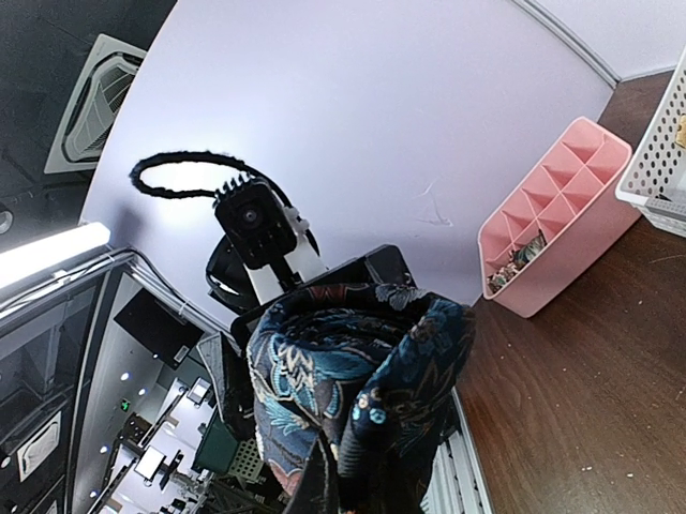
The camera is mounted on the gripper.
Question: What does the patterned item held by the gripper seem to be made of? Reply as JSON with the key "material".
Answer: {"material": "fabric"}

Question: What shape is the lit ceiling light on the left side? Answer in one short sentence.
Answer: It is a long, straight bar.

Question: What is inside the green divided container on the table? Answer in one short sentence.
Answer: The divided container is pink, not green, and there are some small mixed items in one end of it.

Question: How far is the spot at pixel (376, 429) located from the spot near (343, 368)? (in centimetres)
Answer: About 1.7 cm.

